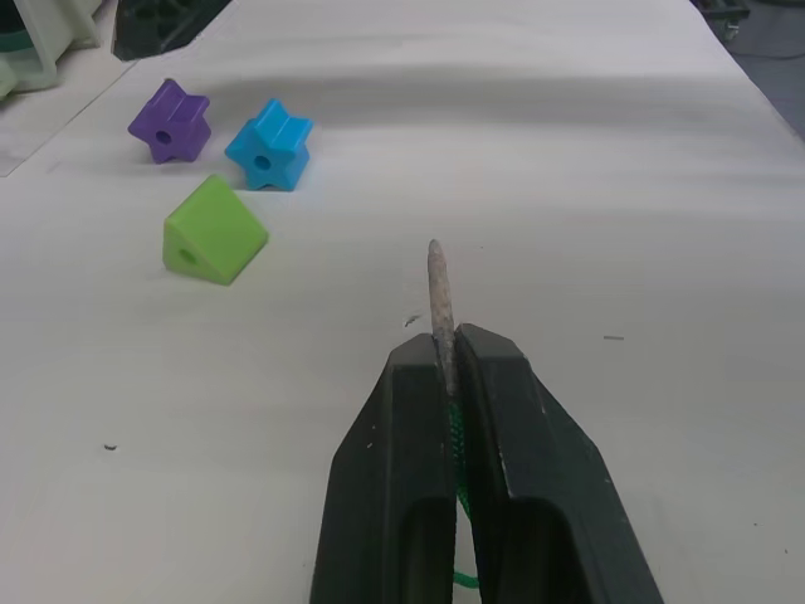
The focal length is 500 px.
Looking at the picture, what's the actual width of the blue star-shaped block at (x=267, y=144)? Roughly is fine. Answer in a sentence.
To grasp the blue star-shaped block at (x=267, y=144), the gripper must open about 3cm.
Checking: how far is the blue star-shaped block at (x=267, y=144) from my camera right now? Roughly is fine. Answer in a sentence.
The z-distance from the camera to the blue star-shaped block at (x=267, y=144) is 21cm.
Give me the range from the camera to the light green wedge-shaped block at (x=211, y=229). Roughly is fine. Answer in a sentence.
The estimated depth of the light green wedge-shaped block at (x=211, y=229) from the camera is 18cm.
